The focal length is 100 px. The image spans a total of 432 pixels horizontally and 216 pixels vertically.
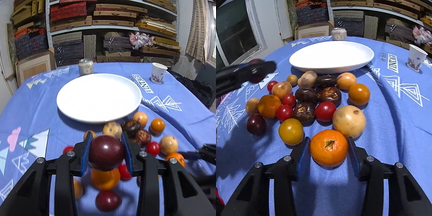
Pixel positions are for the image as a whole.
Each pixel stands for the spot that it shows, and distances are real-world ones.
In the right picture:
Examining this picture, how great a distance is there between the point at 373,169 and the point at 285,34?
1.765 meters

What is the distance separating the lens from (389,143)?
119mm

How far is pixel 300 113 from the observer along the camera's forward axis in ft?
0.508

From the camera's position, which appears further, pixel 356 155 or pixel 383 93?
pixel 383 93

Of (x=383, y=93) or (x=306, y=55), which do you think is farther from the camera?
(x=306, y=55)

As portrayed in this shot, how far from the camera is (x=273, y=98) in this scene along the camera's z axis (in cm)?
16.5

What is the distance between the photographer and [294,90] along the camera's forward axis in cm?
22.5

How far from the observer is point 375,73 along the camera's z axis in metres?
0.204

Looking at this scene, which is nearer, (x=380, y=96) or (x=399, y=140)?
(x=399, y=140)

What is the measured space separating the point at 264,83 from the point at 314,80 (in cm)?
19.9

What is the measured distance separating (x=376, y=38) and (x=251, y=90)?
1.388 meters

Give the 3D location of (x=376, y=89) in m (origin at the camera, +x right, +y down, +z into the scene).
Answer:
(0.110, -0.040, 0.191)

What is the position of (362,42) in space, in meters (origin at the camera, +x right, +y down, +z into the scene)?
(0.182, -0.323, 0.398)

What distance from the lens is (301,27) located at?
1167 mm

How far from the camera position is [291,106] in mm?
179

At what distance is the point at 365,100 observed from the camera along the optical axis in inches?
5.99

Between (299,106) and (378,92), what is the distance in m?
0.154
